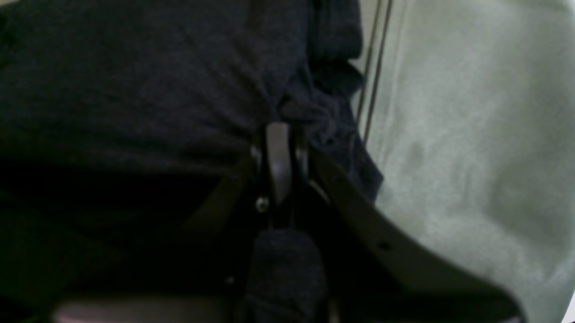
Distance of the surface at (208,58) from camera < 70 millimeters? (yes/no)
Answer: No
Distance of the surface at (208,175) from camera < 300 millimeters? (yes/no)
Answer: Yes
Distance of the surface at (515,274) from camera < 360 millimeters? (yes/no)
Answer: Yes
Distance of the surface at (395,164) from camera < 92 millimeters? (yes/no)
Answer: No
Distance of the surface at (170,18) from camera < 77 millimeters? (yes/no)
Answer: No
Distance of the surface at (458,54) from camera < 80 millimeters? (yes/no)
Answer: No
